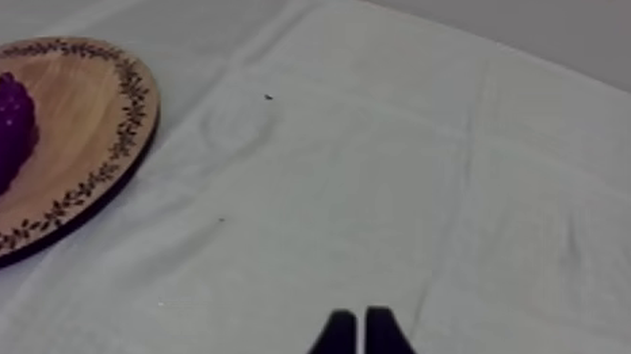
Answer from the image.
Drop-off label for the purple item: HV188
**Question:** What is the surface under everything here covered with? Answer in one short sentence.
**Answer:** It is covered with a creased white cloth.

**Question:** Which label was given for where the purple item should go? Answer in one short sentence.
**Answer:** The purple item should go to HV188.

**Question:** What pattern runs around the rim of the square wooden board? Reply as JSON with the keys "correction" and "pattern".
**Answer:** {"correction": "The wooden board is round, not square.", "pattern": "dark leafy vine"}

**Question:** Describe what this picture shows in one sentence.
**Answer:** A round wooden board with a dark leafy border and a bumpy purple object on it sits at the left of a white cloth, with the tips of a dark gripper at the bottom edge.

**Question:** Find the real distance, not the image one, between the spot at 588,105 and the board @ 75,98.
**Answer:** Approx. 50.4cm

